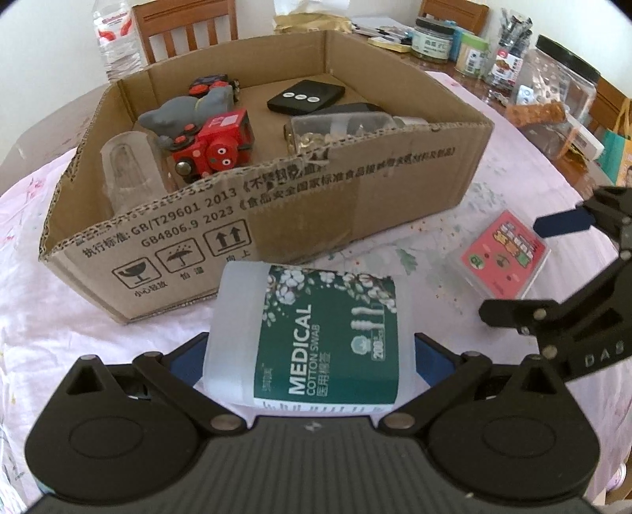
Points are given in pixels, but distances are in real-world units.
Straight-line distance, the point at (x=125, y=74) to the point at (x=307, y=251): 0.411 meters.
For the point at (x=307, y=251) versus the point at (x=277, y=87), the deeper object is the point at (x=277, y=87).
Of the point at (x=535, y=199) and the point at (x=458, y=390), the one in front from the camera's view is the point at (x=458, y=390).
